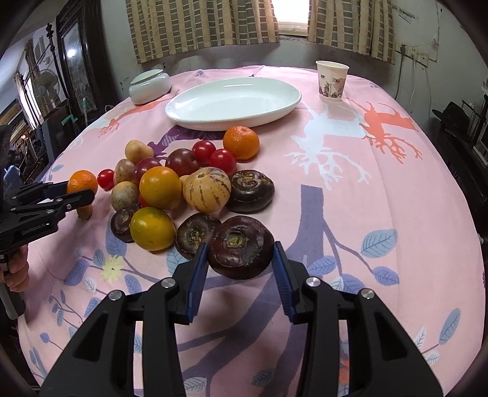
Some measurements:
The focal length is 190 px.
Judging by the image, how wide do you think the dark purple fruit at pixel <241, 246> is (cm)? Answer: 3.9cm
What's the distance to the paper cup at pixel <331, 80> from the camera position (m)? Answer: 0.288m
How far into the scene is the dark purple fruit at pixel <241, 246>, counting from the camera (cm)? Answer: 10.7cm
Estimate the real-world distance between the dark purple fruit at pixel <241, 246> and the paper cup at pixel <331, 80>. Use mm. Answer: 369mm
